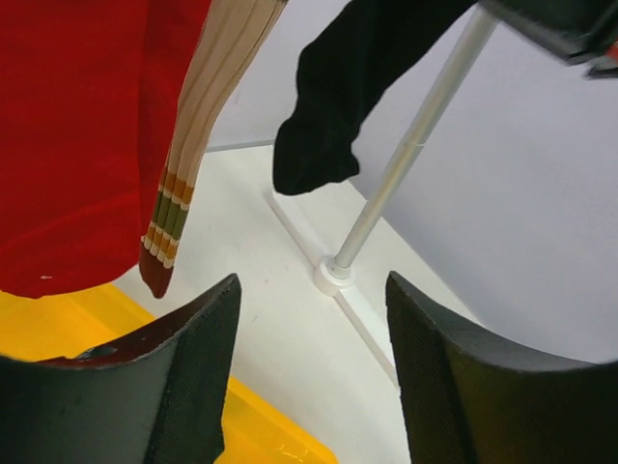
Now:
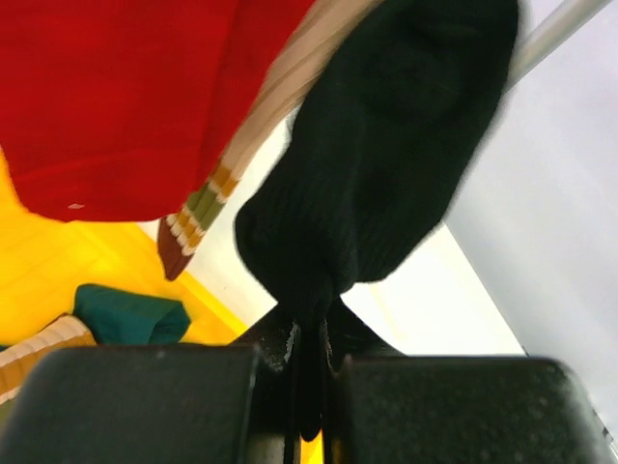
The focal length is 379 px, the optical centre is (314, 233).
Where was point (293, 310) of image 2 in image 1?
on the gripper
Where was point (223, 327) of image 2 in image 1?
hidden
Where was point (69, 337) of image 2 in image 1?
hidden
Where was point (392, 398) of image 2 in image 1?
on the gripper
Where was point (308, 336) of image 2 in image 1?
on the gripper
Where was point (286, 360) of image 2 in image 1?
on the gripper
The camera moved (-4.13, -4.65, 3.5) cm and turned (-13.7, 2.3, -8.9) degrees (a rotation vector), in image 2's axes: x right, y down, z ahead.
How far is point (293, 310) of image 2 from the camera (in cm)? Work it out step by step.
Same point in image 1: it moves with the camera, so can't triangulate
Depth by eye ≈ 10.0 cm
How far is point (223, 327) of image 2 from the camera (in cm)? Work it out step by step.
Same point in image 1: hidden, so can't triangulate
Depth by eye ≈ 33.7 cm
